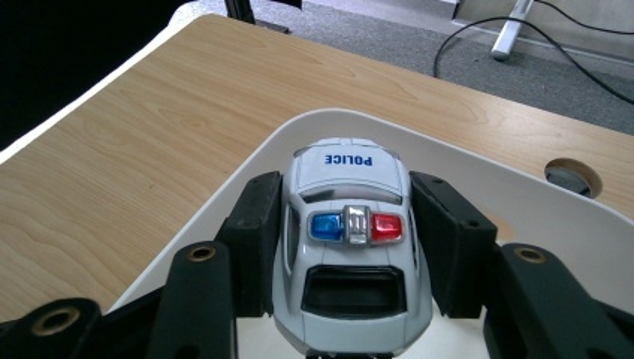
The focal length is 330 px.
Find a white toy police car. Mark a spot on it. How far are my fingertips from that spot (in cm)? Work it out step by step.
Where the fingertips would meet: pixel (341, 204), depth ≈ 11.2 cm
White toy police car: pixel (353, 292), depth ≈ 8.0 cm
Forward = object depth - fingertip depth = 8.0 - 11.2 = -3.2 cm
Right of the fingertips ≈ 0.0 cm
Down from the fingertips ≈ 2.0 cm
Distance = sqrt(forward^2 + right^2 + down^2) = sqrt((-3.2)^2 + 0.0^2 + 2.0^2) = 3.8 cm
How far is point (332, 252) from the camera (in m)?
0.08
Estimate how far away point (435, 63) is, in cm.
139.3
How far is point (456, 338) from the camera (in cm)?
24.0
